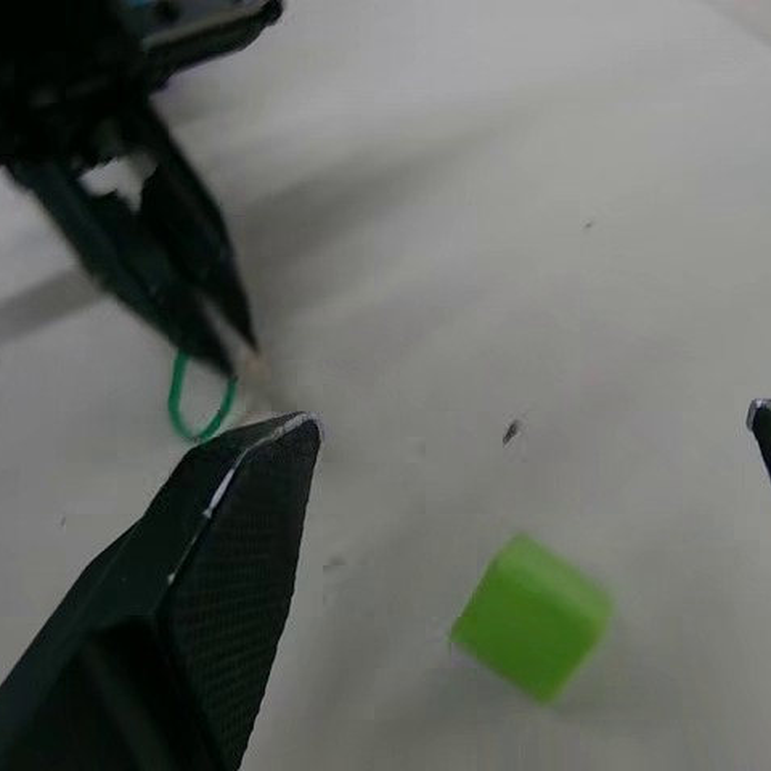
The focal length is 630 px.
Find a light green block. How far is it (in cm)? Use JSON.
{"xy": [534, 614], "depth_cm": 13.1}
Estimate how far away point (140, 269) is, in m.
0.150
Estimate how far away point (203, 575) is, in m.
0.062
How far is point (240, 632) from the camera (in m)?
0.070
